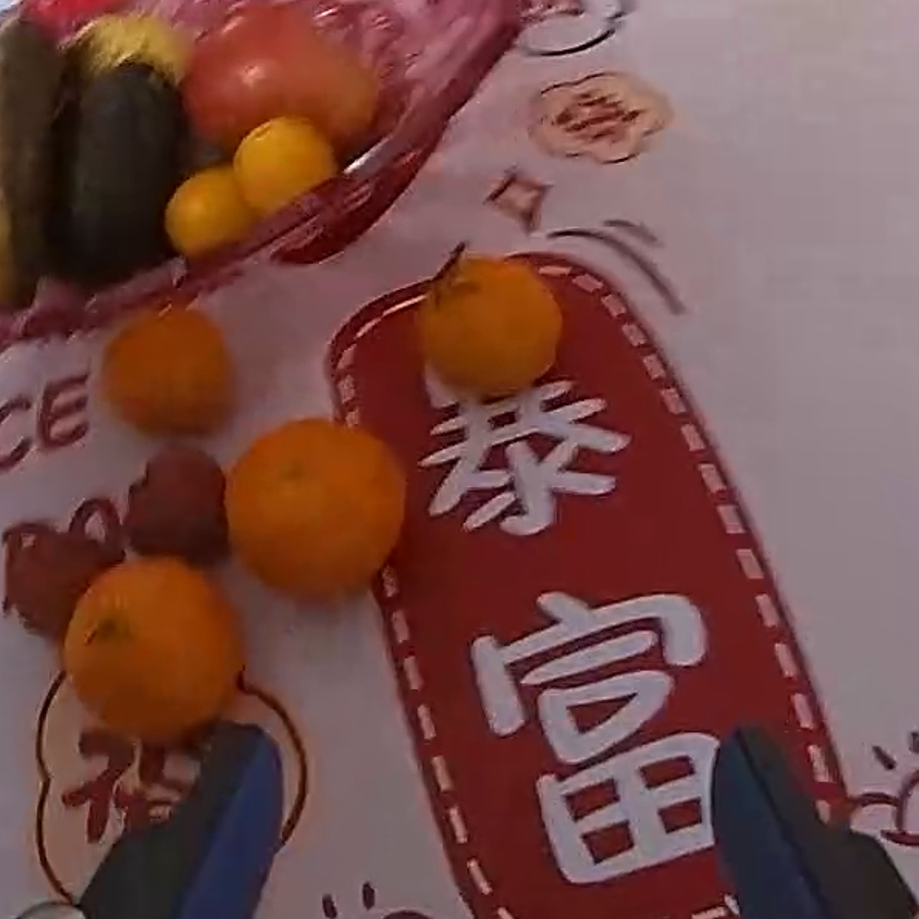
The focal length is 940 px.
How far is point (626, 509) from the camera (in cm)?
24.2
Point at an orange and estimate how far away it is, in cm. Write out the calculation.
Pixel: (316, 498)
Edge pixels: (316, 418), (316, 599)
Span in pixels = 599 - 418 = 181 px
Real span ≈ 4.4 cm
Distance from the camera = focal length * real span / span in pixels = 940 * 4.4 / 181 = 22.9 cm
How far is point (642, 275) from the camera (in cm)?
28.3
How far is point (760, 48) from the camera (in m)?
0.338
